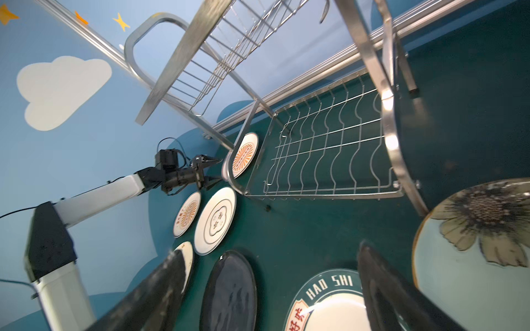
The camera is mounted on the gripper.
the steel two-tier dish rack located at (330, 149) side-to-side offset	right 14.4 centimetres
gripper lateral delta to the pale green flowered plate located at (472, 258)	right 22.1 centimetres
